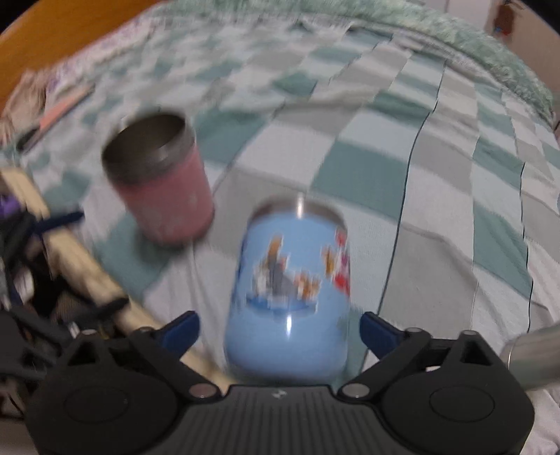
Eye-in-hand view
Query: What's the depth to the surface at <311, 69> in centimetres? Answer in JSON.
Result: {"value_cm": 42.9}
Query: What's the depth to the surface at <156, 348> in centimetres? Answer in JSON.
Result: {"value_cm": 7.5}
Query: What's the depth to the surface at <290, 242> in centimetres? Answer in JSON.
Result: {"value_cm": 13.8}
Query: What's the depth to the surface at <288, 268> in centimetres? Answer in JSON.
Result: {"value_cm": 13.0}
